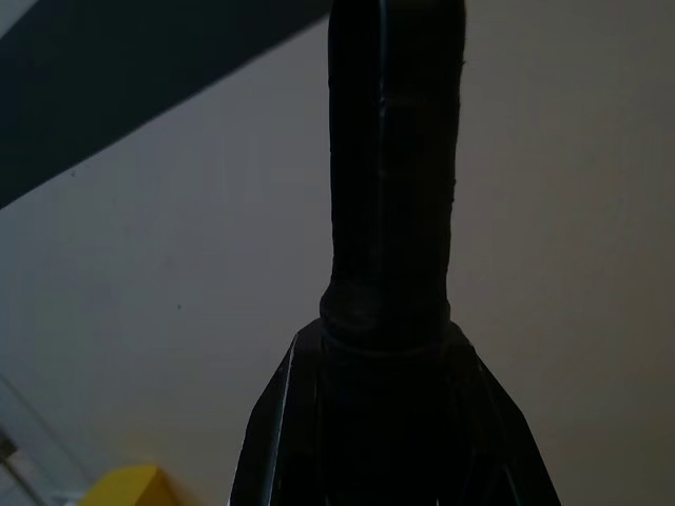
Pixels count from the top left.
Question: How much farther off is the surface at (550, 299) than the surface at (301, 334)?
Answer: 38.7 cm

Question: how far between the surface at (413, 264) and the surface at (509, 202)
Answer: 43.0 cm

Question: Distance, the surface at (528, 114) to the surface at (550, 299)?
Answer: 20.5 cm

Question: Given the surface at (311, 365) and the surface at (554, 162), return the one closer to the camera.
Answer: The surface at (311, 365)

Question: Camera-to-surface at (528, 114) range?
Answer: 41.3 cm

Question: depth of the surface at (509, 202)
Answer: 45.4 cm

